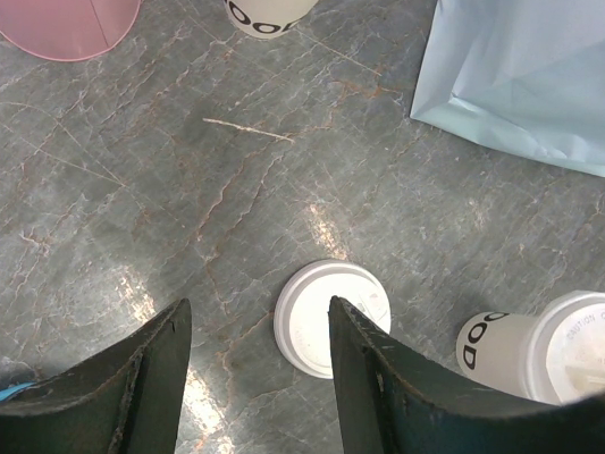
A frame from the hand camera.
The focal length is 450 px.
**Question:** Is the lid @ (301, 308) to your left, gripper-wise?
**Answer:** No.

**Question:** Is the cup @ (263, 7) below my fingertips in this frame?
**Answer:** No.

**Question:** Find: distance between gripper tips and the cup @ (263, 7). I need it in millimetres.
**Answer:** 213mm.

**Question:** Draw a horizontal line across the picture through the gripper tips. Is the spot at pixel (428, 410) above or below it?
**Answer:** Below.

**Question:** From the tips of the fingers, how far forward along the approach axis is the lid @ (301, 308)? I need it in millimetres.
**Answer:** 94mm.

